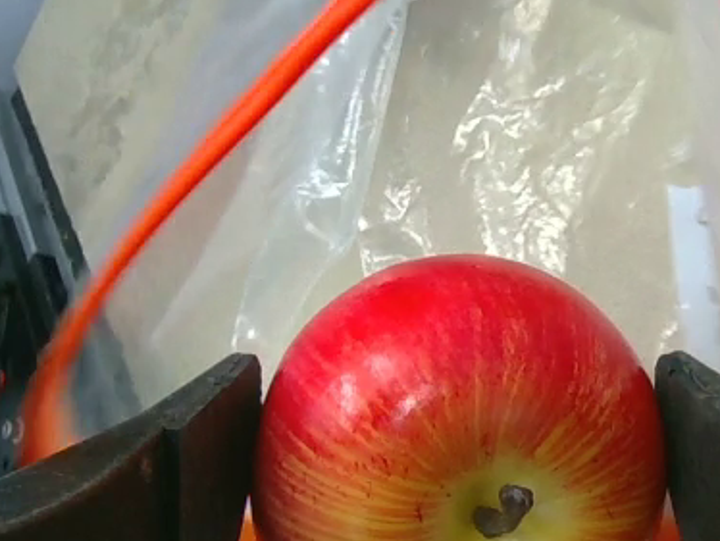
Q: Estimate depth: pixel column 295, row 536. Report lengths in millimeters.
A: 106 millimeters.
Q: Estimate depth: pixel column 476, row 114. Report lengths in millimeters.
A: 256 millimeters.
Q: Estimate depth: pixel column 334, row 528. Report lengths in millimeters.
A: 103 millimeters.
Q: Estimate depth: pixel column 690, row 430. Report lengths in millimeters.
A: 96 millimeters.
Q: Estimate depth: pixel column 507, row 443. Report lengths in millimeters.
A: 103 millimeters.
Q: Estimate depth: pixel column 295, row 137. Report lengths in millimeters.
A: 336 millimeters.
